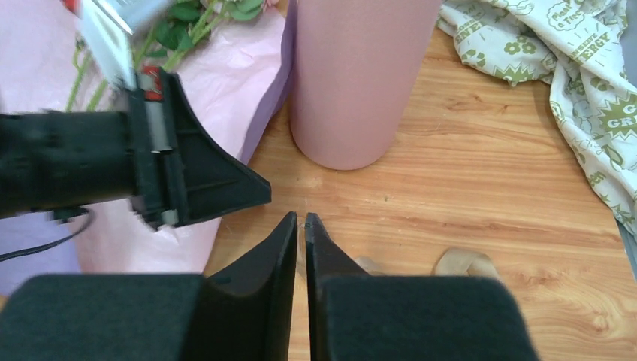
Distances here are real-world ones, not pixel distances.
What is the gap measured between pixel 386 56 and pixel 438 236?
0.21 m

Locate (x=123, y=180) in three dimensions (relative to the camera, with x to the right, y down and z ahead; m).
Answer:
(-0.114, 0.001, 0.191)

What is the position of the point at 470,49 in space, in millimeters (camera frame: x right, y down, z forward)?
(210, -175, 434)

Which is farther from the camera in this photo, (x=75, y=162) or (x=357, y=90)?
(x=357, y=90)

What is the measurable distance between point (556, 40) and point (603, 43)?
0.05m

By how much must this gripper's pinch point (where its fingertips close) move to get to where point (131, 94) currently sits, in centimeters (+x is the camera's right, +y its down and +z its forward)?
(-9.8, -6.7, 3.1)

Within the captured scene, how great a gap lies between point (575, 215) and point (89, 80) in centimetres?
62.7

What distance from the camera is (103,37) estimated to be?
0.18m

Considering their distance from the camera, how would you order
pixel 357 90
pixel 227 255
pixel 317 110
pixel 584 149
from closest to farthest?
pixel 357 90 < pixel 317 110 < pixel 227 255 < pixel 584 149

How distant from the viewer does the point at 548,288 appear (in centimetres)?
33.5

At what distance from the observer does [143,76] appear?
0.597ft

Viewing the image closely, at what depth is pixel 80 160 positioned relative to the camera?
0.17m

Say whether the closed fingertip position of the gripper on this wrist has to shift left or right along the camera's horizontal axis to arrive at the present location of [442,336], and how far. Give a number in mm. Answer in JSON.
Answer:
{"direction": "right", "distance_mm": 18}

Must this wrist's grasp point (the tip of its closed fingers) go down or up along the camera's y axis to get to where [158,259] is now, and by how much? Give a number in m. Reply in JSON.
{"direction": "down", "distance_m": 0.064}

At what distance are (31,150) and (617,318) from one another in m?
0.51

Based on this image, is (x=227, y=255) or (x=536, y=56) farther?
(x=536, y=56)

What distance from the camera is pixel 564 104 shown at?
405 mm

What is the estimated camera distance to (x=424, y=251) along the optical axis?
1.139 feet

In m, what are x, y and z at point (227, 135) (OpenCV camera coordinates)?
(-0.108, -0.052, 0.395)

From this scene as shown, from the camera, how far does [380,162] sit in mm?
391

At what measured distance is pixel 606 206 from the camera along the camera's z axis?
1.239ft

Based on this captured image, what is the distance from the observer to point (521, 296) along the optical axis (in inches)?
1.27

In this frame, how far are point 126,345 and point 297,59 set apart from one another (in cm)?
27.4

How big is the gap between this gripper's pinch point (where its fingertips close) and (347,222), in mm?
215

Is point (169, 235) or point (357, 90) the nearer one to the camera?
point (357, 90)

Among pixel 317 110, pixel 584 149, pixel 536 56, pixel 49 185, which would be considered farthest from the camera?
pixel 536 56
